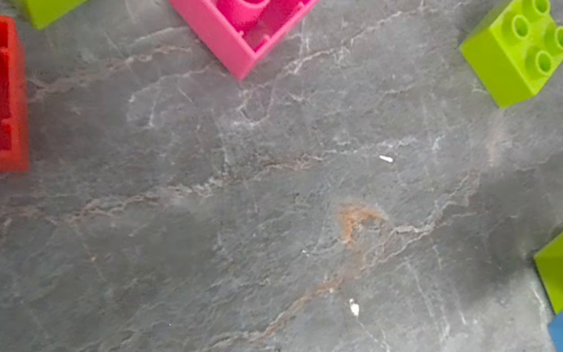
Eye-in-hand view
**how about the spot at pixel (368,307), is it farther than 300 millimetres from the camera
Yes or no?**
no

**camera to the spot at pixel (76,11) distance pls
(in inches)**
It's about 5.9 inches away.

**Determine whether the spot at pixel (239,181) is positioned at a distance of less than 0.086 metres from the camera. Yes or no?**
no

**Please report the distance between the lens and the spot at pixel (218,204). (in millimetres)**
157 millimetres.

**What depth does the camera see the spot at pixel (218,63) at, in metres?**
Looks like 0.164 metres.

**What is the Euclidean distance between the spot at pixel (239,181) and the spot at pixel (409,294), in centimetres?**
They're about 7.4 centimetres apart.

